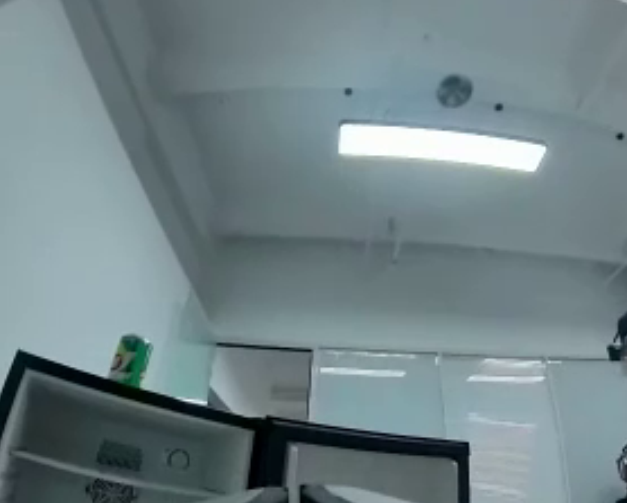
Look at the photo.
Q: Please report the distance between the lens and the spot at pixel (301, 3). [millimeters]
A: The depth is 1804 mm.
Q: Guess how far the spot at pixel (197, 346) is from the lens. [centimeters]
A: Looks like 250.7 cm.
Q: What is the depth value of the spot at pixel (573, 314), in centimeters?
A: That's 283.1 cm.
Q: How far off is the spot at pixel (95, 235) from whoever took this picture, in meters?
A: It's 1.374 m away.
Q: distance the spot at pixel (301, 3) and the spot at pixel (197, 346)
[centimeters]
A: Roughly 244.0 cm in a straight line.
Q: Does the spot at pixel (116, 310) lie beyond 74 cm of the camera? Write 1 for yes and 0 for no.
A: 1
